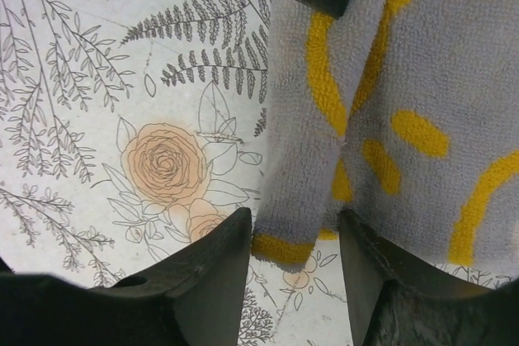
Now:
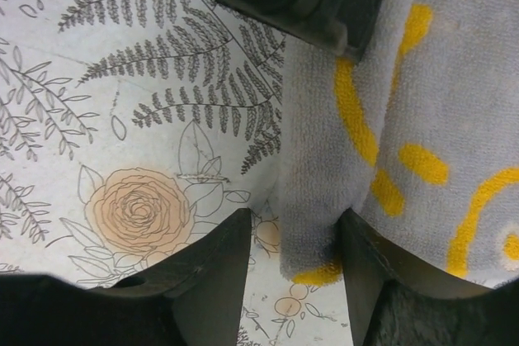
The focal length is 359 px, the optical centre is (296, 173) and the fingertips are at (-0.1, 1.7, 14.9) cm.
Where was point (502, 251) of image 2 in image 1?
out of view
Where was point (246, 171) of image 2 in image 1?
[259, 133]
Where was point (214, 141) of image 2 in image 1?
[231, 102]
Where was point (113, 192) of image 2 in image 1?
[143, 144]
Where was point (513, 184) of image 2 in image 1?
out of view
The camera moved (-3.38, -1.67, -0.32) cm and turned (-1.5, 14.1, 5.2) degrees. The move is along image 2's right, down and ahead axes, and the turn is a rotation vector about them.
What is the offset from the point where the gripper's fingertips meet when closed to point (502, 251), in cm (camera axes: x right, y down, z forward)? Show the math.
In image 1: out of view, so can't triangulate
Depth ≈ 15.5 cm
Right of the camera = (x - centre x) · depth / focal length = (502 - 296) · 15.5 / 359 = 8.9 cm
Down from the camera = (y - centre y) · depth / focal length = (251 - 173) · 15.5 / 359 = 3.4 cm
Offset = (right, down, depth) - fingertips = (8.9, 3.4, 15.5) - (-0.1, 1.7, 14.9) = (9.0, 1.7, 0.6) cm
Between the fingers? no
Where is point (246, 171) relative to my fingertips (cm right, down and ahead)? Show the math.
In image 1: (259, 133)
Lens distortion: small
Without the rotation = (259, 133) rotated by (1.5, -14.1, -5.2) degrees = (161, 129)
Disparity in x = 161 - 246 = -85 px
Pixels from centre = 161 - 296 = -135 px
Depth = (focal length · move right - pixels from centre · move ahead) / disparity = (359 · (-3.38) - (-135) · (-0.32)) / (-85) = (-1213.42 - 43.2) / (-85) = -1256.62 / (-85) = 14.8 cm
Right of the camera = (x - centre x) · depth / focal length = (246 - 296) · 14.8 / 359 = -2.1 cm
Down from the camera = (y - centre y) · depth / focal length = (171 - 173) · 14.8 / 359 = -0.1 cm
Offset = (right, down, depth) - fingertips = (-2.1, -0.1, 14.8) - (-0.1, 1.7, 14.9) = (-2.0, -1.8, -0.1) cm
Between the fingers? maybe
